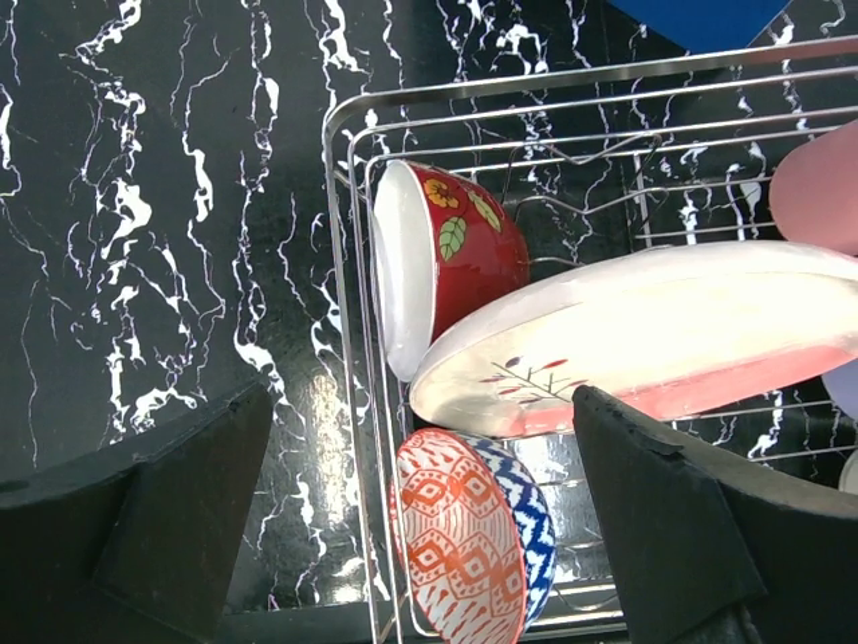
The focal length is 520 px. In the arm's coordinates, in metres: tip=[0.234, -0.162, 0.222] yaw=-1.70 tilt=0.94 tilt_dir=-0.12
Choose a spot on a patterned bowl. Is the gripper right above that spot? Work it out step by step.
Patterned bowl: pixel (477, 526)
Going straight down, the gripper lands at: (427, 386)
Error right in the image: about 0.024 m
Error up in the image: about -0.067 m
Image right, in the arm's axes = (cos(yaw), sin(yaw)) = (cos(-1.70), sin(-1.70)) = (-0.129, -0.992)
Image up, in the arm's axes = (-sin(yaw), cos(yaw)) = (0.992, -0.129)
Move = error right * image right + error up * image up = 0.024 * (-0.129, -0.992) + (-0.067) * (0.992, -0.129) = (-0.070, -0.015) m
Goal = tip + move = (0.234, -0.162) + (-0.070, -0.015) = (0.164, -0.177) m
Distance to move = sqrt((-0.070)^2 + (-0.015)^2) = 0.072 m
Lined up (within 0.02 m)? 0.072 >= 0.02, so no
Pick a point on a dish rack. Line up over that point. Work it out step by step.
Dish rack: pixel (618, 160)
Going straight down, the gripper lands at: (427, 386)
Error right in the image: about 0.131 m
Error up in the image: about 0.154 m
Image right, in the arm's axes = (cos(yaw), sin(yaw)) = (cos(-1.70), sin(-1.70)) = (-0.129, -0.992)
Image up, in the arm's axes = (-sin(yaw), cos(yaw)) = (0.992, -0.129)
Move = error right * image right + error up * image up = 0.131 * (-0.129, -0.992) + 0.154 * (0.992, -0.129) = (0.136, -0.150) m
Goal = tip + move = (0.234, -0.162) + (0.136, -0.150) = (0.370, -0.312) m
Distance to move = sqrt(0.136^2 + (-0.150)^2) = 0.202 m
Lined up already (within 0.02 m)? 0.202 >= 0.02, so no
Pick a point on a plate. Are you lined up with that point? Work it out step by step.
Plate: pixel (668, 301)
Going straight down, the gripper lands at: (427, 386)
Error right in the image: about 0.078 m
Error up in the image: about 0.029 m
Image right, in the arm's axes = (cos(yaw), sin(yaw)) = (cos(-1.70), sin(-1.70)) = (-0.129, -0.992)
Image up, in the arm's axes = (-sin(yaw), cos(yaw)) = (0.992, -0.129)
Move = error right * image right + error up * image up = 0.078 * (-0.129, -0.992) + 0.029 * (0.992, -0.129) = (0.019, -0.081) m
Goal = tip + move = (0.234, -0.162) + (0.019, -0.081) = (0.253, -0.243) m
Distance to move = sqrt(0.019^2 + (-0.081)^2) = 0.083 m
Lined up (within 0.02 m)? 0.083 >= 0.02, so no
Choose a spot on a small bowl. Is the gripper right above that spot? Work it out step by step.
Small bowl: pixel (451, 254)
Going straight down, the gripper lands at: (427, 386)
Error right in the image: about 0.010 m
Error up in the image: about 0.058 m
Image right, in the arm's axes = (cos(yaw), sin(yaw)) = (cos(-1.70), sin(-1.70)) = (-0.129, -0.992)
Image up, in the arm's axes = (-sin(yaw), cos(yaw)) = (0.992, -0.129)
Move = error right * image right + error up * image up = 0.010 * (-0.129, -0.992) + 0.058 * (0.992, -0.129) = (0.056, -0.017) m
Goal = tip + move = (0.234, -0.162) + (0.056, -0.017) = (0.290, -0.179) m
Distance to move = sqrt(0.056^2 + (-0.017)^2) = 0.059 m
Lined up (within 0.02 m)? 0.059 >= 0.02, so no
